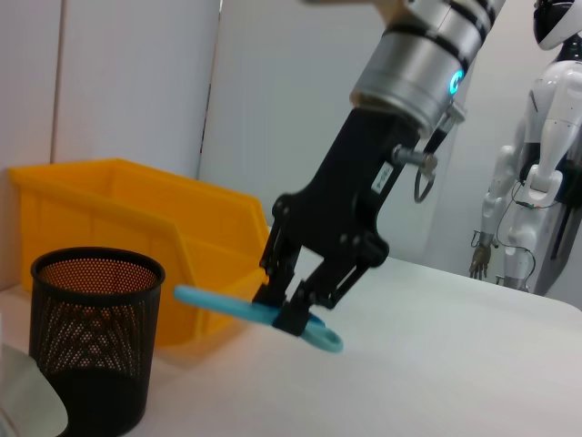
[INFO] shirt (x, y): not in the image
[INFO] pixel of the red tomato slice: not in frame
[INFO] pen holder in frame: yes
